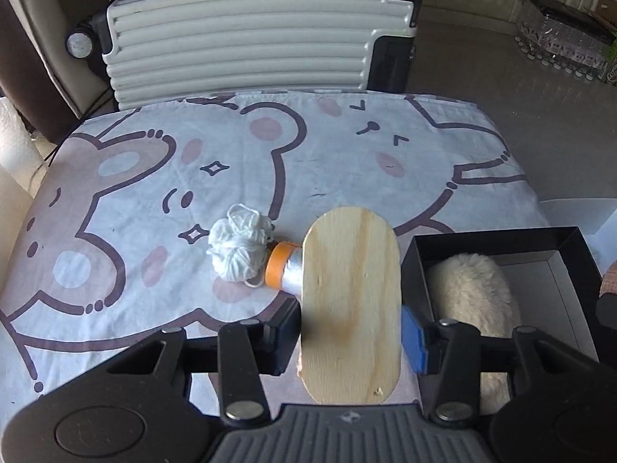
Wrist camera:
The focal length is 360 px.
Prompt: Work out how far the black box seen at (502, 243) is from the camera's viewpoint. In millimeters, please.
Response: 330

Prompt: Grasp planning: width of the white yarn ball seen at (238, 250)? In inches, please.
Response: 2.3

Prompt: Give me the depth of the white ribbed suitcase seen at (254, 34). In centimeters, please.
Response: 43.4

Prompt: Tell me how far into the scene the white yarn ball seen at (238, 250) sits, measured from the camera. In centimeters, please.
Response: 31.1

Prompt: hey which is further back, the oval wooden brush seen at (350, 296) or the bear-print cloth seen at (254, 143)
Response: bear-print cloth

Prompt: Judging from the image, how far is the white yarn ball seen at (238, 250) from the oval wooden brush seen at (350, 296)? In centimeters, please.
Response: 19.7

